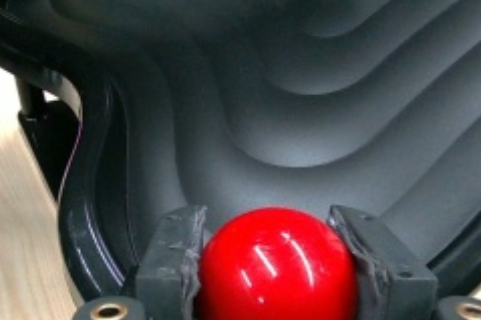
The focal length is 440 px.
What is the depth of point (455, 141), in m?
0.148
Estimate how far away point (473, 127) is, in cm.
14.8
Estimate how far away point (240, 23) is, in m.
0.201
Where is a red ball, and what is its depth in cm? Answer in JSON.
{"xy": [278, 282], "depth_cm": 7.6}
